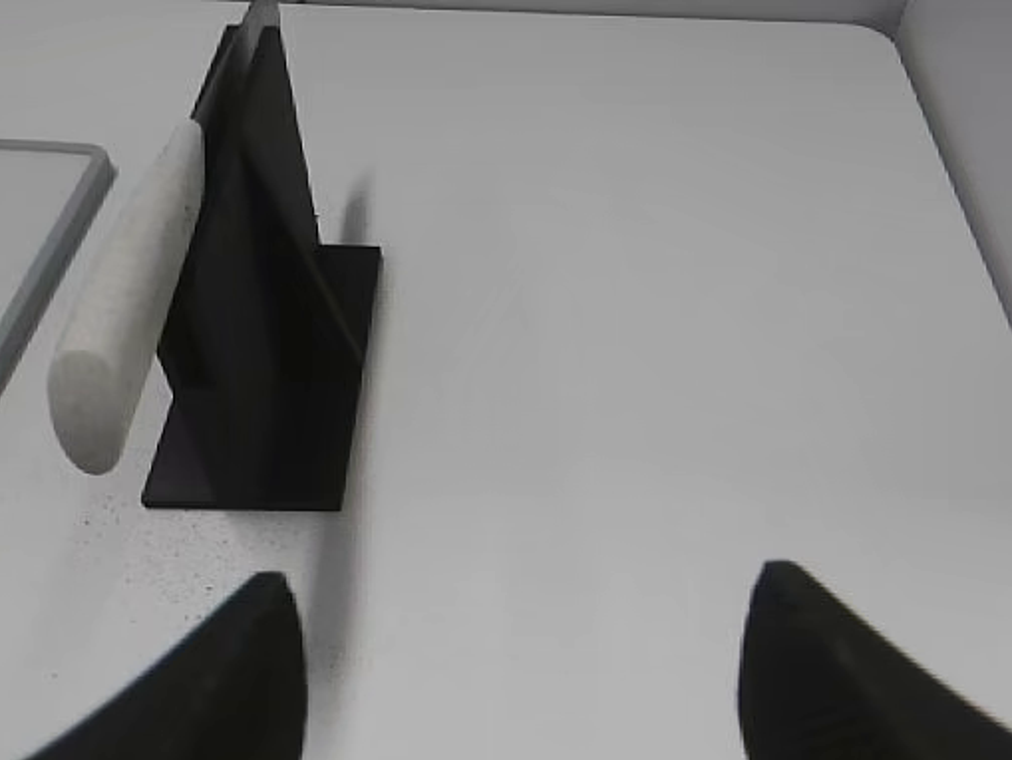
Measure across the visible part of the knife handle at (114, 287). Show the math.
Actual size ≈ 2.3 cm
Endpoints: (85, 278), (168, 306)
Size in pixels = sqrt((168 - 85)^2 + (306 - 278)^2) = 88 px
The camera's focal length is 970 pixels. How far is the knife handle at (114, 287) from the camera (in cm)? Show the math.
Depth = focal length * actual size / size in pixels = 970 * 2.3 / 88 = 25.4 cm
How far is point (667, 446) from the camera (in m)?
0.419
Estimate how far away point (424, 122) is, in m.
0.557
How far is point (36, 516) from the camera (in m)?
0.389
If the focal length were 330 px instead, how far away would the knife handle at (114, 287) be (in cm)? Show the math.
Depth = focal length * actual size / size in pixels = 330 * 2.3 / 88 = 8.6 cm
